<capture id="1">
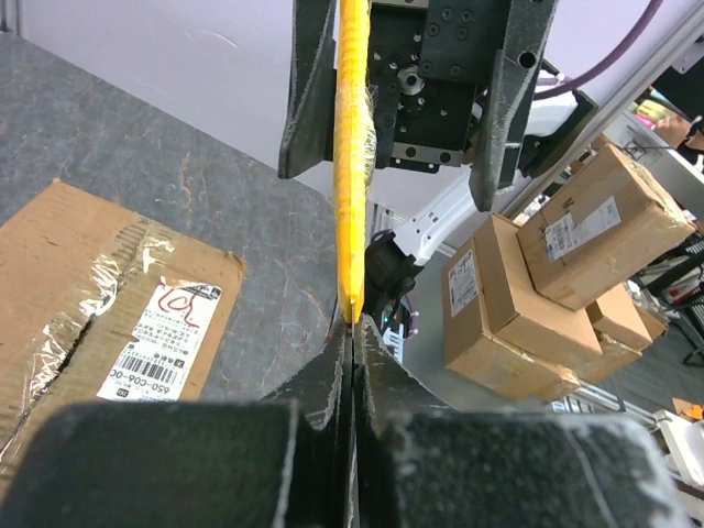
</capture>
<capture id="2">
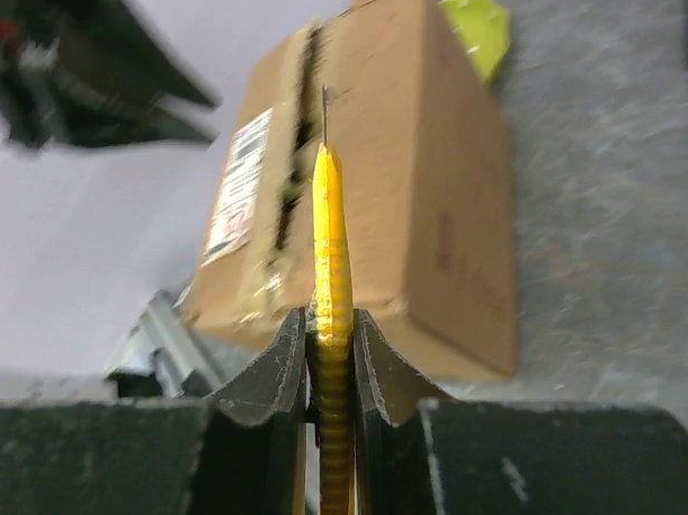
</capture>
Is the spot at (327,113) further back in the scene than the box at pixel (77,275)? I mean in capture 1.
no
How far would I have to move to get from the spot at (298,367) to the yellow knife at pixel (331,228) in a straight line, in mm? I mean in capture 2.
roughly 36 mm
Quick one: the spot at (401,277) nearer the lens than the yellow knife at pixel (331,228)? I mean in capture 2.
no
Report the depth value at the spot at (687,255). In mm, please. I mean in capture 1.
roughly 3545 mm
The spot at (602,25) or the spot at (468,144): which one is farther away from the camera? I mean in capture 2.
the spot at (602,25)
